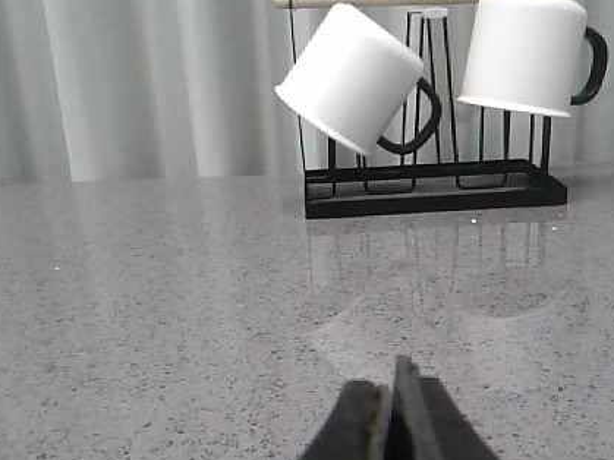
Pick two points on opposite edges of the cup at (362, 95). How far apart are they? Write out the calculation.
Physical size ≈ 8.5 cm
Edges: (331, 137), (401, 44)
Size in the image = sqrt((401 - 331)^2 + (137 - 44)^2) = 116 px
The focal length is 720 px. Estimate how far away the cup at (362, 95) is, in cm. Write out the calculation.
Depth = focal length * physical size / size in the image = 720 * 8.5 / 116 = 52.8 cm
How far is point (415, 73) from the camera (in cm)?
55.7
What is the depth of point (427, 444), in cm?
8.7
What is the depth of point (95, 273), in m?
0.489
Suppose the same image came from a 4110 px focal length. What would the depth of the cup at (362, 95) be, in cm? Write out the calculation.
Depth = focal length * physical size / size in the image = 4110 * 8.5 / 116 = 301.2 cm
